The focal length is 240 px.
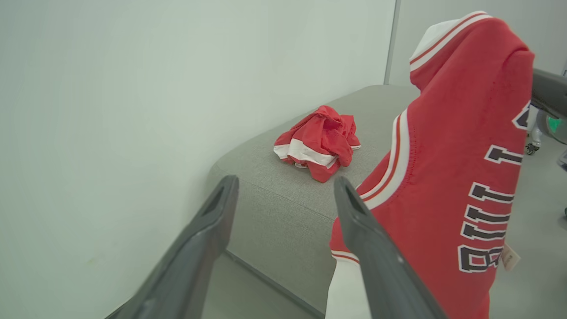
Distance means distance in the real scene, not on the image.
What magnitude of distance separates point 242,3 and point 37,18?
0.42 metres

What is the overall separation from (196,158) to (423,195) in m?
0.54

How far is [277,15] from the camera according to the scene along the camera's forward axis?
0.72 meters

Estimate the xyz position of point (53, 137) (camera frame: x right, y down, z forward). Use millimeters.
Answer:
(-376, -37, 379)

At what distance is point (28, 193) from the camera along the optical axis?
36.6cm

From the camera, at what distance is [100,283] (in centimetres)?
49.7

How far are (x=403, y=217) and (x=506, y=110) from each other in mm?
125

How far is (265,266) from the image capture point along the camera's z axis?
526 mm

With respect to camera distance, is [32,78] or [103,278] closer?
[32,78]

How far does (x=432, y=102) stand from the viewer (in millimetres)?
214

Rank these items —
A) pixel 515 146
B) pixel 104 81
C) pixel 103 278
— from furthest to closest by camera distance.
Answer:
1. pixel 103 278
2. pixel 104 81
3. pixel 515 146

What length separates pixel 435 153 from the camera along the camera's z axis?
0.22m

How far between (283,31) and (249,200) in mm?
546

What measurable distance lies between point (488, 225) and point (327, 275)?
282mm

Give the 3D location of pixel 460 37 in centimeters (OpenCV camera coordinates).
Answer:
(15.2, -10.5, 20.6)

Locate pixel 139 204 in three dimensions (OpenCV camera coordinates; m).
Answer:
(-0.326, 0.103, 0.530)

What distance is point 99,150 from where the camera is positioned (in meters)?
0.44

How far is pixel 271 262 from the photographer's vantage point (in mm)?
506

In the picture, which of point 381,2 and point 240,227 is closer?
point 240,227

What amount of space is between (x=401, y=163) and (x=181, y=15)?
51.6 cm

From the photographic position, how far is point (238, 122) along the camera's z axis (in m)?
0.71

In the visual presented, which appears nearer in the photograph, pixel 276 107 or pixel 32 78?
pixel 32 78

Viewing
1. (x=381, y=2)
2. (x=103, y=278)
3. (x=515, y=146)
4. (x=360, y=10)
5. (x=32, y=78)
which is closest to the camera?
(x=515, y=146)
